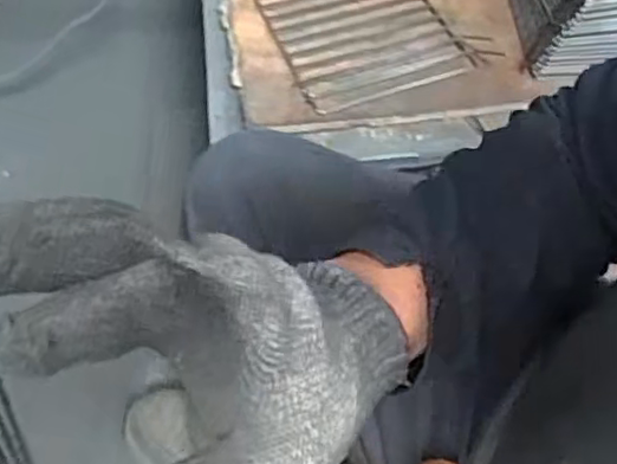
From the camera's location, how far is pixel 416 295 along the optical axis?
35.6 cm

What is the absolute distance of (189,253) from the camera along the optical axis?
0.911ft

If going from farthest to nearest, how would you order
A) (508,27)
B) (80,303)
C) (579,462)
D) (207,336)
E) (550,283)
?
(508,27) > (550,283) > (579,462) > (207,336) > (80,303)

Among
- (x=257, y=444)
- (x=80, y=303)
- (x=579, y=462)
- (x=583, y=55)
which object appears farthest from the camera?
(x=583, y=55)

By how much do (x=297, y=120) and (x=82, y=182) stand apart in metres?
0.754

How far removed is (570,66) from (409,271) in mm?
486

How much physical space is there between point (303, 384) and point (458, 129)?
0.513 meters

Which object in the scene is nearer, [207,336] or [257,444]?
[207,336]

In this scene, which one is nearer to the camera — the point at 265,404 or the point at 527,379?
the point at 265,404

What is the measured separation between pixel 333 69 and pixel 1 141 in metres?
0.765

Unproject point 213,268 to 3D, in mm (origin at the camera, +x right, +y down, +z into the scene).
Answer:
(-34, 12, 278)

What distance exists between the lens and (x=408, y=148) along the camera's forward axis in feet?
2.402

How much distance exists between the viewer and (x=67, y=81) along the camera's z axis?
1317mm

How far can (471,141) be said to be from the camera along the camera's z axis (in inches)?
29.21

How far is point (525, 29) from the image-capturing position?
0.789 m

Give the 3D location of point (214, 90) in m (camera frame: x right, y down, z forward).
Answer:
(-0.096, -0.145, 0.751)

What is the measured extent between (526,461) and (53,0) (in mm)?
1368

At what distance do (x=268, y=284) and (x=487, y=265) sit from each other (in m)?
0.151

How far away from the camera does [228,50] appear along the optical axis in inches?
30.42

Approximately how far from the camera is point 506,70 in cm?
76.2

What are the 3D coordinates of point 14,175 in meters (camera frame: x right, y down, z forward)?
(-0.491, -0.099, 1.279)

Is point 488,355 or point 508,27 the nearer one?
point 488,355

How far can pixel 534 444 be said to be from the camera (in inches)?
14.35
